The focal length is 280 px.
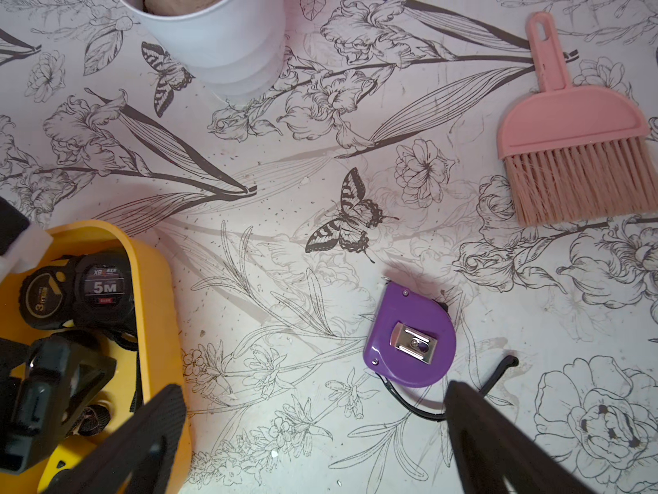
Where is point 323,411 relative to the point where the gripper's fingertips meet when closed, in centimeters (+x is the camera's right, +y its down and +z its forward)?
(-0.1, 8.7, 15.4)

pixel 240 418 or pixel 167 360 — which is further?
pixel 240 418

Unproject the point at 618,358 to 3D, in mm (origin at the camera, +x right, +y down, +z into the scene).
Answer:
(236, 85, 241)

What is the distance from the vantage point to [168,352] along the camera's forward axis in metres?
0.24

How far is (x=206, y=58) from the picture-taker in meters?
0.22

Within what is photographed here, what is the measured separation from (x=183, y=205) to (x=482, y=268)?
29.9 cm

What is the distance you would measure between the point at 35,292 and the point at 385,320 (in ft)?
1.02

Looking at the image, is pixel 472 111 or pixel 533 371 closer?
pixel 533 371

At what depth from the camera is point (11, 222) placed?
171 mm

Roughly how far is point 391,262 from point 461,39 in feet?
0.74

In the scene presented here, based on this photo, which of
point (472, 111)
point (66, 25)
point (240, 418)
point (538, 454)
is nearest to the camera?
point (538, 454)

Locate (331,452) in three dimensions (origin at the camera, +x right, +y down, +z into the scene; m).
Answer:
(0.001, 0.167, 0.246)

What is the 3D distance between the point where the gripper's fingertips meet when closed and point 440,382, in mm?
191

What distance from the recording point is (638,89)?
267 mm

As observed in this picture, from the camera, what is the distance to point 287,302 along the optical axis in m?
0.27

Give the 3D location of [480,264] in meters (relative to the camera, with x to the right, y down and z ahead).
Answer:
(0.135, 0.015, 0.258)

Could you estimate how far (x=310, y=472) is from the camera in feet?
0.80

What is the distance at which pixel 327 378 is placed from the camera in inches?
10.00

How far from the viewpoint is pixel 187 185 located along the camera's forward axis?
28.8 cm

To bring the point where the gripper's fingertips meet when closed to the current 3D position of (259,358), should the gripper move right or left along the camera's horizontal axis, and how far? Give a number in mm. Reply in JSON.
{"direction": "left", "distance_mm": 62}

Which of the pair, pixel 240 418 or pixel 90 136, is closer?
pixel 240 418

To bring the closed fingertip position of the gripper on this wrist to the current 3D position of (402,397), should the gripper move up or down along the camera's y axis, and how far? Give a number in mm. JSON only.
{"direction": "down", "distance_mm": 73}

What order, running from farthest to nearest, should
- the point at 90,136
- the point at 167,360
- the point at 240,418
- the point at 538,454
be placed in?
the point at 90,136
the point at 240,418
the point at 167,360
the point at 538,454

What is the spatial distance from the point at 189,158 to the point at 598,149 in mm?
391

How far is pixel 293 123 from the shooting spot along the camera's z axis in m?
0.29

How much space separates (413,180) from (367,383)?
18.0 cm

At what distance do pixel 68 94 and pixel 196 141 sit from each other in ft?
0.60
